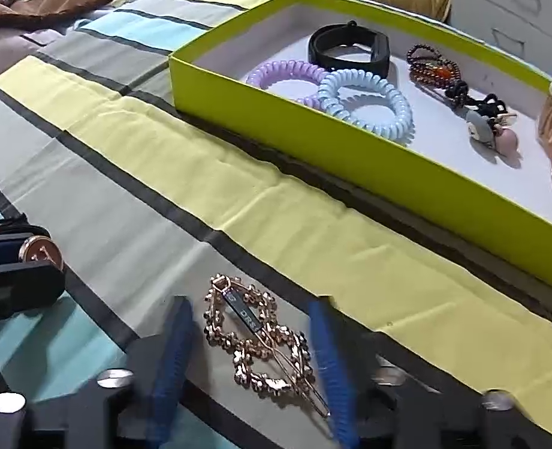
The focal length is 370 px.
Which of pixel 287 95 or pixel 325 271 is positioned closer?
pixel 325 271

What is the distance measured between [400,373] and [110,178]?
148 mm

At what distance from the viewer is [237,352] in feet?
0.385

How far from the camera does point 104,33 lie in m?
0.269

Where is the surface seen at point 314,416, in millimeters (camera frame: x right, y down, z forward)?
(13, 61, 106)

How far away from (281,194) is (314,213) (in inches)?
0.66

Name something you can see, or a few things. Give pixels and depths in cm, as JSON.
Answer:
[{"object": "rose-gold hair clip", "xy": [261, 341], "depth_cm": 12.0}]

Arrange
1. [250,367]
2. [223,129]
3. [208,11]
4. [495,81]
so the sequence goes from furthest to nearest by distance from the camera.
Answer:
[208,11]
[495,81]
[223,129]
[250,367]

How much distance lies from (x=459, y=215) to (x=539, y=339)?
2.56 inches

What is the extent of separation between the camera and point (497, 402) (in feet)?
0.219

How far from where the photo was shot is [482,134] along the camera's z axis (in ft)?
0.575

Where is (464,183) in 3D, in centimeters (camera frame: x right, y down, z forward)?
(7.2, -1.5, 12.6)

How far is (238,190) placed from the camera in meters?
0.161

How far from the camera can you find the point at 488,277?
0.137 metres

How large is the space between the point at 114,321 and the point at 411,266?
115 mm

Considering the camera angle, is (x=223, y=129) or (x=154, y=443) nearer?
(x=154, y=443)

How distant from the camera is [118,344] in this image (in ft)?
0.380

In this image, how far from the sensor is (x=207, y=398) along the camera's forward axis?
4.25 inches
